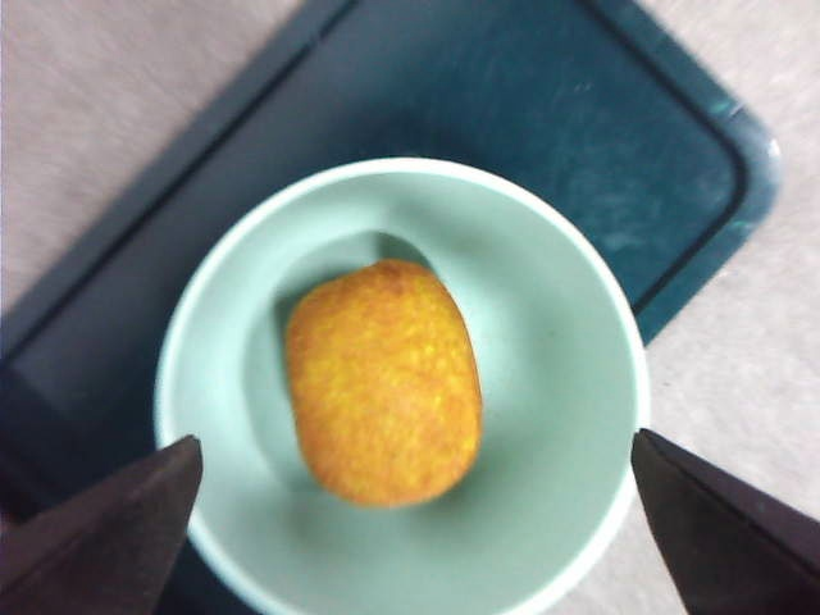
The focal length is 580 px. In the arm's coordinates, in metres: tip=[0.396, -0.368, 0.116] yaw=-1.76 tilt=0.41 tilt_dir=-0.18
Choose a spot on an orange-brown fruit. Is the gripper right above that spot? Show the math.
Orange-brown fruit: at (382, 374)
Spot straight below the gripper: (423, 421)
Gap right in the image ≈ -0.012 m
Gap up in the image ≈ 0.013 m
Image right, in the arm's axes = (cos(yaw), sin(yaw)) = (cos(-1.76), sin(-1.76)) = (-0.188, -0.982)
Image up, in the arm's axes = (-sin(yaw), cos(yaw)) = (0.982, -0.188)
Move = gap right · image right + gap up · image up = -0.012 · (-0.188, -0.982) + 0.013 · (0.982, -0.188) = (0.015, 0.009) m
Target = tip + move = (0.396, -0.368) + (0.015, 0.009) = (0.411, -0.359) m
Length of the move = √(0.015² + 0.009²) = 0.017 m
Lined up (within 0.02 m)? 0.017 < 0.02, so yes
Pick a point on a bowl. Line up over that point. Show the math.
Bowl: at (514, 537)
Spot straight below the gripper: (423, 421)
Gap right in the image ≈ 0.026 m
Gap up in the image ≈ -0.035 m
Image right, in the arm's axes = (cos(yaw), sin(yaw)) = (cos(-1.76), sin(-1.76)) = (-0.188, -0.982)
Image up, in the arm's axes = (-sin(yaw), cos(yaw)) = (0.982, -0.188)
Move = gap right · image right + gap up · image up = 0.026 · (-0.188, -0.982) + (-0.035) · (0.982, -0.188) = (-0.039, -0.019) m
Target = tip + move = (0.396, -0.368) + (-0.039, -0.019) = (0.357, -0.387) m
Length of the move = √((-0.039)² + (-0.019)²) = 0.043 m
Lined up already (within 0.02 m)? 0.043 ≥ 0.02, so no
